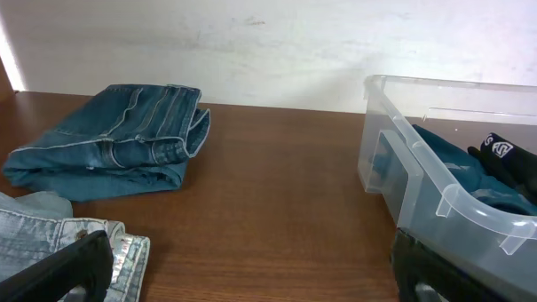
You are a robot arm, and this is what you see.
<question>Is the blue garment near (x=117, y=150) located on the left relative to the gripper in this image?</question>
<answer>Yes</answer>
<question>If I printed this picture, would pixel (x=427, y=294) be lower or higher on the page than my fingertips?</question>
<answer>Pixel (x=427, y=294) is lower in the picture.</answer>
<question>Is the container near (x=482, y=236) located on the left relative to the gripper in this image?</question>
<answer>No</answer>
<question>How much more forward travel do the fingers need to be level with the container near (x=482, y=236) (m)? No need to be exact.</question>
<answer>Something like 0.06 m.</answer>
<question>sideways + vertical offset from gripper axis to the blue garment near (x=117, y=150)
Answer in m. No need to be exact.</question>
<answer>It's 0.16 m left and 0.09 m down.</answer>
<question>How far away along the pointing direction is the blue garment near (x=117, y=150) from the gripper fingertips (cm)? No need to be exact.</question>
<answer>24 cm in the pointing direction.</answer>
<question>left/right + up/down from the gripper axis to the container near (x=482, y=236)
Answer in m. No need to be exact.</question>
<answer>It's 0.14 m right and 0.06 m down in the gripper's frame.</answer>
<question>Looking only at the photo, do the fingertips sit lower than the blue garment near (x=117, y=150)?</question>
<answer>Yes.</answer>
